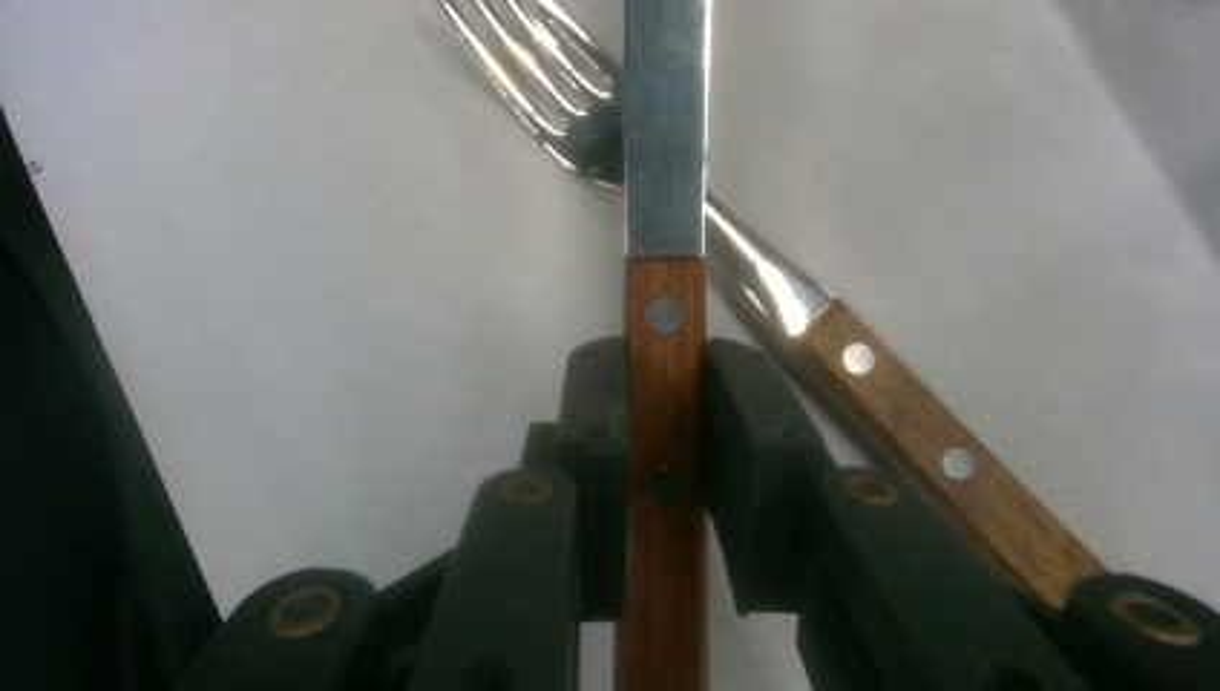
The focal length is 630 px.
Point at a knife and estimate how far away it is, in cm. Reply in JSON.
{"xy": [674, 30], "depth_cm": 8.6}
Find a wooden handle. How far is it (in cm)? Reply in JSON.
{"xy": [925, 439], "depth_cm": 11.6}
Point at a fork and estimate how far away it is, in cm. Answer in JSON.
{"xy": [553, 73], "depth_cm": 13.5}
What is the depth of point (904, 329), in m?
0.130
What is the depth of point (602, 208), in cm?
13.4
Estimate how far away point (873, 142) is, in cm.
13.4
